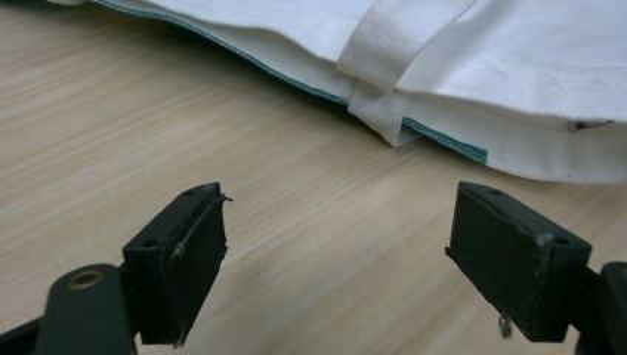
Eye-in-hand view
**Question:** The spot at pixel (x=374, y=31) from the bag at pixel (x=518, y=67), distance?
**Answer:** About 65 mm

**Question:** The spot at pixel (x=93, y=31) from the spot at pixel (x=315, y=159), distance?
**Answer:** About 148 mm

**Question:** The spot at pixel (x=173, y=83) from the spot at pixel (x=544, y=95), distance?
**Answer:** About 166 mm

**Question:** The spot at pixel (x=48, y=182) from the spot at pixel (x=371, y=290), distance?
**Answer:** About 140 mm

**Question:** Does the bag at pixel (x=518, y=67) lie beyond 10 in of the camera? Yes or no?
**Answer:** No

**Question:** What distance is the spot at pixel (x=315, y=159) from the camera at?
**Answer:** About 145 mm

